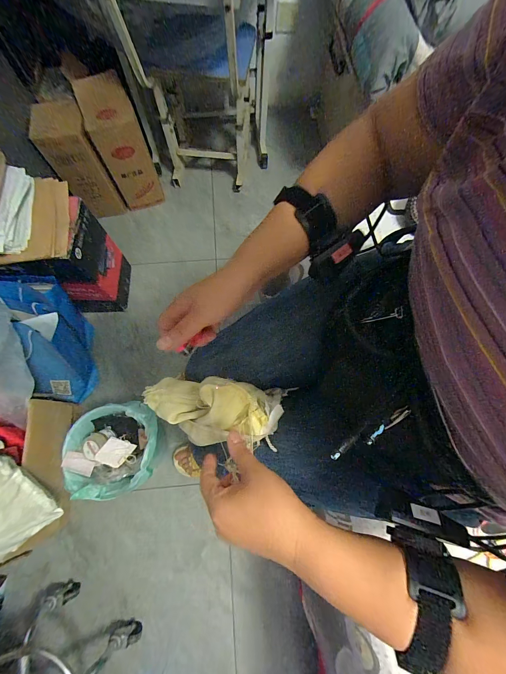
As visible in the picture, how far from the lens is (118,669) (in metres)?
0.710

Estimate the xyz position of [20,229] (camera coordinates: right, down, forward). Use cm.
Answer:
(-57.5, -26.6, 67.8)

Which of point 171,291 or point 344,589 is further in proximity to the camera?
point 171,291

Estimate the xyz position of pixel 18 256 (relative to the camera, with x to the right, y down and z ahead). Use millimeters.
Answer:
(-566, -194, 662)

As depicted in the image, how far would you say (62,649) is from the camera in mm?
744

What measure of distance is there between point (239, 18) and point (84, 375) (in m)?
1.214

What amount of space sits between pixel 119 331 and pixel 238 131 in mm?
886

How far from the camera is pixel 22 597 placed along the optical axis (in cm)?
78.0

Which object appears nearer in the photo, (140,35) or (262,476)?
(262,476)

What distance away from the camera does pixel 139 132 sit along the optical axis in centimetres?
105.3

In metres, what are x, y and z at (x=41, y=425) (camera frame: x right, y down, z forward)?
(-0.551, 0.232, 0.714)

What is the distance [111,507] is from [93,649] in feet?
1.101

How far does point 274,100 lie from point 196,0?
0.777 meters

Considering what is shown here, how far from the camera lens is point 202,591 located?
2.582 feet

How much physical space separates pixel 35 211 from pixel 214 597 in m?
1.169

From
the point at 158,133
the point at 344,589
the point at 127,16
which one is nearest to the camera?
the point at 344,589

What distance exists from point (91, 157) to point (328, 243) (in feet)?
3.504

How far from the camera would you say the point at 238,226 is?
1.229 m

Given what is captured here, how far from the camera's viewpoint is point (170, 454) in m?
0.876

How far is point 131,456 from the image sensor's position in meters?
0.727

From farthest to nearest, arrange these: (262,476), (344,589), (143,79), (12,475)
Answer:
(143,79) > (12,475) > (262,476) > (344,589)

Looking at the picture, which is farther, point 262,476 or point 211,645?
point 211,645

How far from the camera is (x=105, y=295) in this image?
36.80 inches
